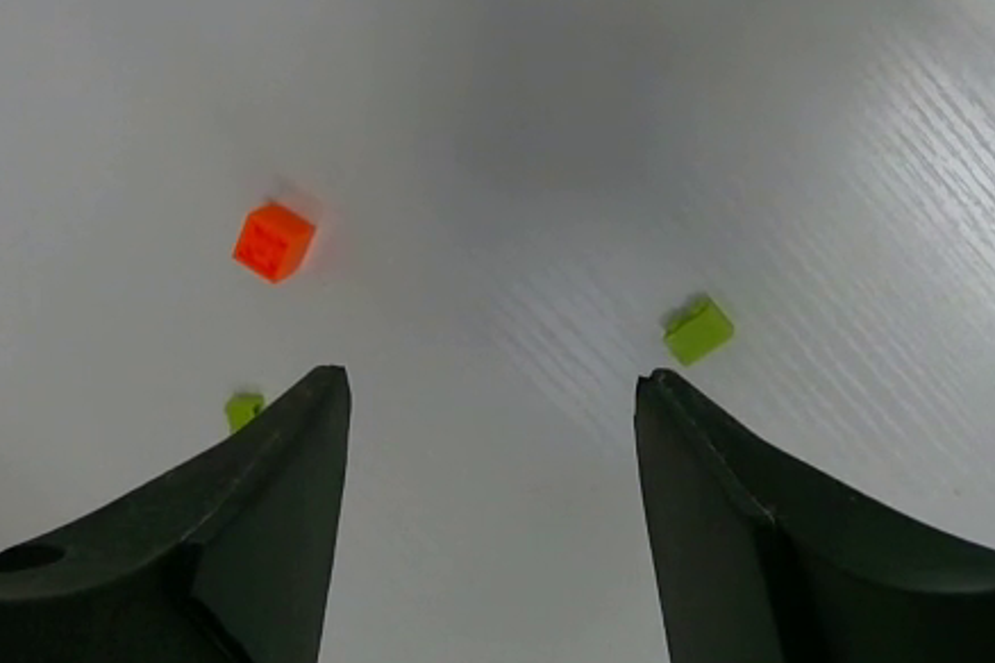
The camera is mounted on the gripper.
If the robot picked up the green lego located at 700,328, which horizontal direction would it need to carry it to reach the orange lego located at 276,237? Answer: left
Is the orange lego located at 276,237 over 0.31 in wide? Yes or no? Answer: yes
